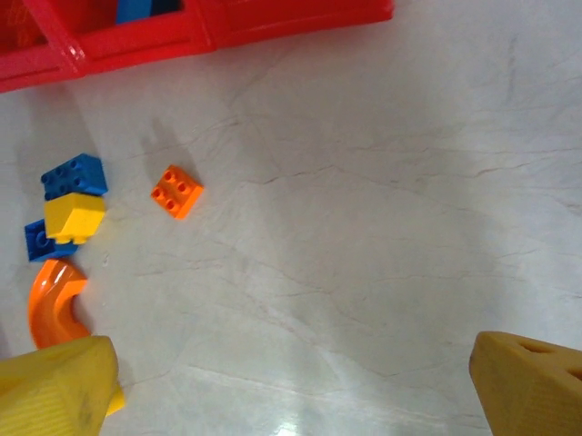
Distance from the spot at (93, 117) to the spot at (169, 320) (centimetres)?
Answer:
19.3cm.
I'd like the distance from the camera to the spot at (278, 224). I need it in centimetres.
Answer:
25.6cm.
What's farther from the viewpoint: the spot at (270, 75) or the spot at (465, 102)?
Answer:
The spot at (270, 75).
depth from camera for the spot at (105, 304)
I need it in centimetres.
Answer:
29.6cm.
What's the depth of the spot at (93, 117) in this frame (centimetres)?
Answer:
31.8cm.
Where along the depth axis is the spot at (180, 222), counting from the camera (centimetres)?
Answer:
28.0cm.
